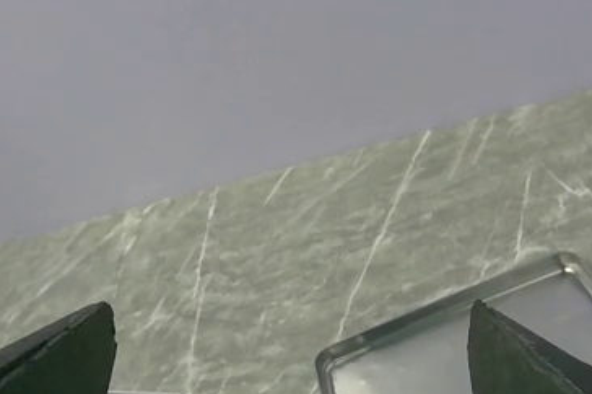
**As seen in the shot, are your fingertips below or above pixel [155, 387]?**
above

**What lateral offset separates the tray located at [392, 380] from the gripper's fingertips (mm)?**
59 mm to the right

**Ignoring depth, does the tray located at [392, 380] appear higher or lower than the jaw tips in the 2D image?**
lower

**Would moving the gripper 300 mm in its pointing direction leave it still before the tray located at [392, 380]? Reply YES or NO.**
NO

